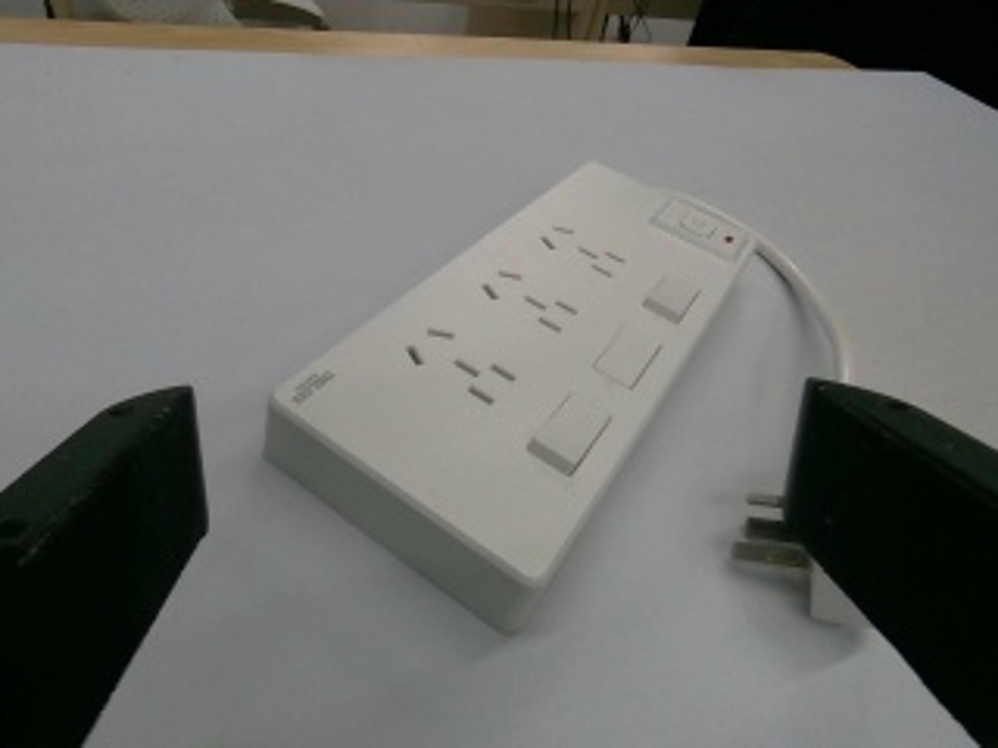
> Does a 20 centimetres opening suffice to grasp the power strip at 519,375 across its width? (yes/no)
Yes.
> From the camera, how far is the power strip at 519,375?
20.4 centimetres from the camera.
